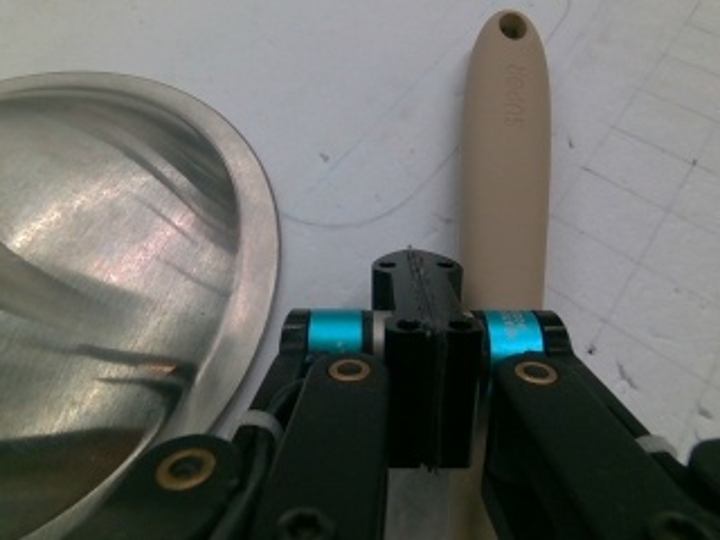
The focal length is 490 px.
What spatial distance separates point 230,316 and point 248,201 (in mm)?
34

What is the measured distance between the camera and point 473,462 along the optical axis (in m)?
0.078

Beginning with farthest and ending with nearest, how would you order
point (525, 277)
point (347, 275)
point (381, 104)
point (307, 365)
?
point (381, 104), point (347, 275), point (525, 277), point (307, 365)

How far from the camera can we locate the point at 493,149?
0.411 feet

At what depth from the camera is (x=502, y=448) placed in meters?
0.067

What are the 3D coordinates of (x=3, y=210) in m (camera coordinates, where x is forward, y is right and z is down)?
(0.126, -0.092, -0.015)

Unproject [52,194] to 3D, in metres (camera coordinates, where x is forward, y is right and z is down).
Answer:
(0.130, -0.082, -0.020)

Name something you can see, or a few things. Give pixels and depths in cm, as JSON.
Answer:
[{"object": "spatula", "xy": [505, 145], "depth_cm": 12.5}]

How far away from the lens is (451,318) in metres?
0.076

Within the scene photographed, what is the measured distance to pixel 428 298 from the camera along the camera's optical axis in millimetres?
82

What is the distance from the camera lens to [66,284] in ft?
0.384

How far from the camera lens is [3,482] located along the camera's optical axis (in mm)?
99

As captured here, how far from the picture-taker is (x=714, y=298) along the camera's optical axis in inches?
4.55

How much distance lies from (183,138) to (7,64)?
0.081 m

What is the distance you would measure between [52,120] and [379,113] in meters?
0.097

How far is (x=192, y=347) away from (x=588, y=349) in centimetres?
9.1

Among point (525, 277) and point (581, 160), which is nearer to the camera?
point (525, 277)

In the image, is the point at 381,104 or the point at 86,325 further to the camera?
the point at 381,104
